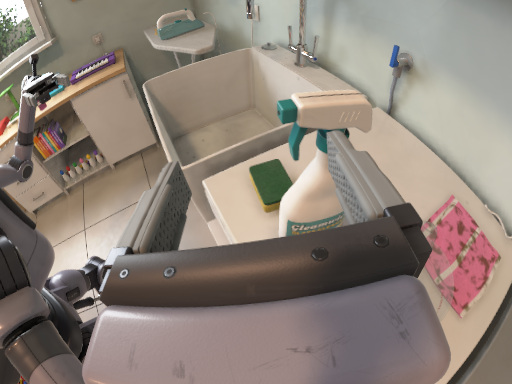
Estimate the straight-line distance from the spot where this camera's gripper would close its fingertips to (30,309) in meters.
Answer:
0.285

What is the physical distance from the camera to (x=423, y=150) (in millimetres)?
511

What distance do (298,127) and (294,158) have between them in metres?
0.038

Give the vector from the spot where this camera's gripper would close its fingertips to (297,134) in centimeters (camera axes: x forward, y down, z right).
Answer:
(5.7, -3.4, 3.8)

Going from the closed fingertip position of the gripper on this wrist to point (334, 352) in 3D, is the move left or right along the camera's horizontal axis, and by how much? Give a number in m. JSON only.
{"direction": "right", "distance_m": 0.017}

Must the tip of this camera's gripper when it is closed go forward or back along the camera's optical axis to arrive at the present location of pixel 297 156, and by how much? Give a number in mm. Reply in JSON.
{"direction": "forward", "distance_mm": 80}

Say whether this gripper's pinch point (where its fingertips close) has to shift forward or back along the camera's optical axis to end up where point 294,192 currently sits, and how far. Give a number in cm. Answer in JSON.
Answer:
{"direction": "forward", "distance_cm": 14.2}

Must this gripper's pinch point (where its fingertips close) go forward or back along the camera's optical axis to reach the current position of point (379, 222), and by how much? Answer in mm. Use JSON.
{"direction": "back", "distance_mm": 89}

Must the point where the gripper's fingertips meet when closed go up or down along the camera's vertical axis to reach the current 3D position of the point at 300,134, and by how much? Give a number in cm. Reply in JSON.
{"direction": "up", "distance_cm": 3.4}

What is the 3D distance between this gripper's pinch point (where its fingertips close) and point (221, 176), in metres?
0.351

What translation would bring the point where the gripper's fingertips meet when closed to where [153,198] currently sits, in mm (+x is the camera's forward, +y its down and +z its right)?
(-35, 21, -52)

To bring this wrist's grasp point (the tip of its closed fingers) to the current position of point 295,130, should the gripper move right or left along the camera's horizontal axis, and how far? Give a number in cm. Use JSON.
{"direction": "right", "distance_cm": 3.7}

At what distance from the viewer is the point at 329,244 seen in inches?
2.45

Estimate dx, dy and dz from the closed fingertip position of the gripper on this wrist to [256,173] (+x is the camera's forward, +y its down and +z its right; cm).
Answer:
(30.0, -1.7, 0.2)

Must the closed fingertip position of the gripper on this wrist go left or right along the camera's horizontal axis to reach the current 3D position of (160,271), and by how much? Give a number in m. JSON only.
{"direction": "left", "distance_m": 0.028}

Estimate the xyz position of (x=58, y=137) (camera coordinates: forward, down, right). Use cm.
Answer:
(129.6, -39.7, -143.7)

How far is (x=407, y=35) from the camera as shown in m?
0.419

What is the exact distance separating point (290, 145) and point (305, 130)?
0.96 inches

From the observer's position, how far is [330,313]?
0.046 meters
